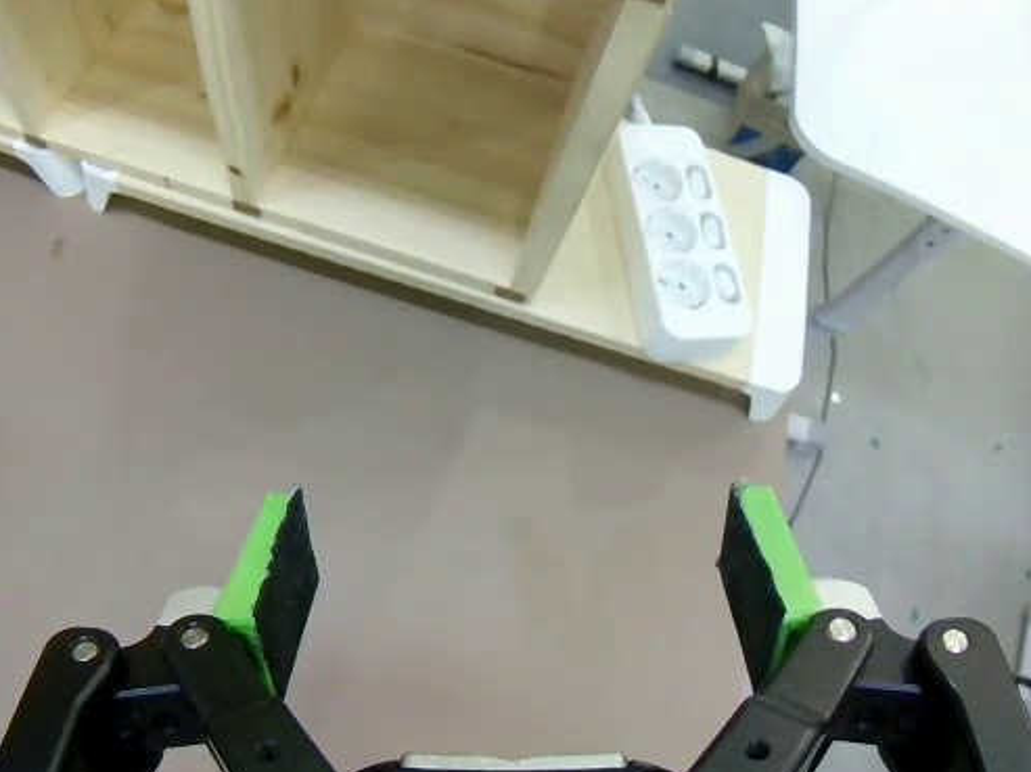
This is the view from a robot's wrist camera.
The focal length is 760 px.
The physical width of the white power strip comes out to 8 centimeters.
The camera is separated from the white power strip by 50 centimeters.
